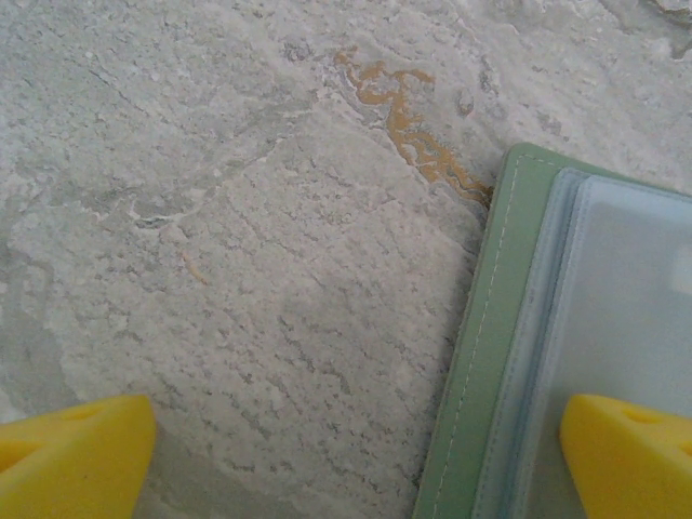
L/R offset to the sage-green cover seen at (532, 167) from the tips? Tell me briefly. -> Probably 0.042 meters right.
